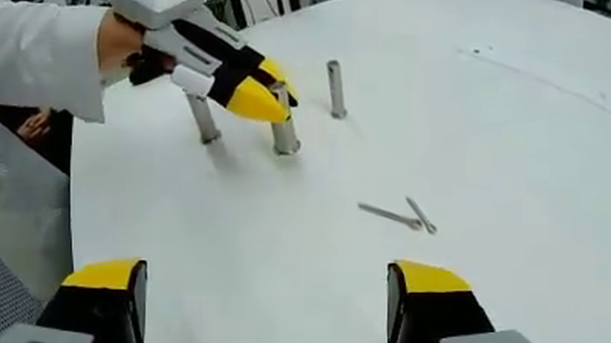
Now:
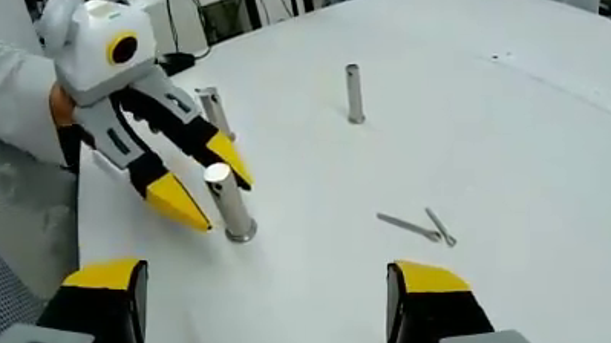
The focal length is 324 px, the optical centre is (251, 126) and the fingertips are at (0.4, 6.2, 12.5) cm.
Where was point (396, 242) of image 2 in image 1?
[377, 232]
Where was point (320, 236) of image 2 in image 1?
[306, 228]
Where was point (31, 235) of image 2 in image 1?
[25, 236]
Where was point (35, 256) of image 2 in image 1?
[31, 257]
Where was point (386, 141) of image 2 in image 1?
[369, 135]
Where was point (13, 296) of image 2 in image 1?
[11, 296]
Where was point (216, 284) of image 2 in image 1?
[209, 277]
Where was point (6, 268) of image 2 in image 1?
[5, 269]
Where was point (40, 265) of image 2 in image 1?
[35, 266]
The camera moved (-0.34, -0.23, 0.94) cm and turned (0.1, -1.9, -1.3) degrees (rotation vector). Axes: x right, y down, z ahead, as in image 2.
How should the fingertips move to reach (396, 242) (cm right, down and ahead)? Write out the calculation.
Same point in image 1: (377, 232)
Lens distortion: too large to triangulate
Estimated depth: about 20.1 cm
Right of the camera: about 10.2 cm
Down from the camera: about 8.2 cm
From the fingertips = (right, down, depth) - fingertips = (10.2, 8.2, 20.1) - (0.4, 6.2, 12.5) = (9.8, 2.0, 7.6) cm
Between the fingers? no
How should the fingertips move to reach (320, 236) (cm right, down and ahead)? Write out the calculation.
Same point in image 1: (306, 228)
Lens distortion: small
With the camera's turn undone = (306, 228) rotated by (-0.1, 1.9, 1.3) degrees = (315, 231)
Shift in x = 315 - 320 = -5 px, too small to triangulate
Estimated depth: about 22.5 cm
Right of the camera: about 5.1 cm
Down from the camera: about 8.1 cm
From the fingertips = (right, down, depth) - fingertips = (5.1, 8.1, 22.5) - (0.4, 6.2, 12.5) = (4.7, 1.9, 10.0) cm
Between the fingers? no
